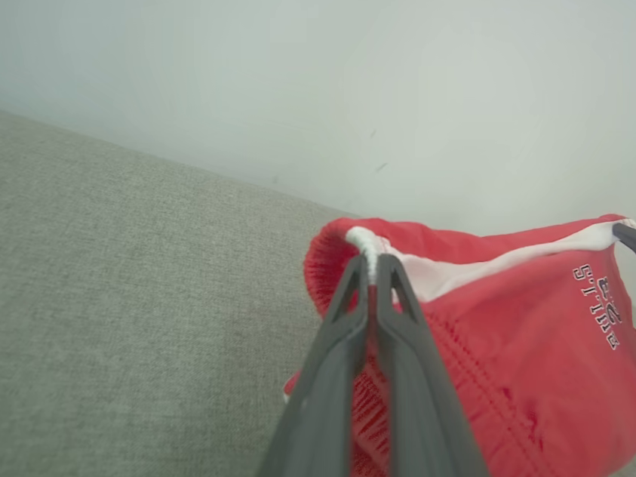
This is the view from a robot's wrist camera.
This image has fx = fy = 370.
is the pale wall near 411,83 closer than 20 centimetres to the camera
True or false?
false

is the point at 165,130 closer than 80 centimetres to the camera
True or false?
true

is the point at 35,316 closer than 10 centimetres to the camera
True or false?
false

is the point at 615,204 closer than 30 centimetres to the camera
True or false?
false

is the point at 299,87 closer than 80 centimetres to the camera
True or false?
true

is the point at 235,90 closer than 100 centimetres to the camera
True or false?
true

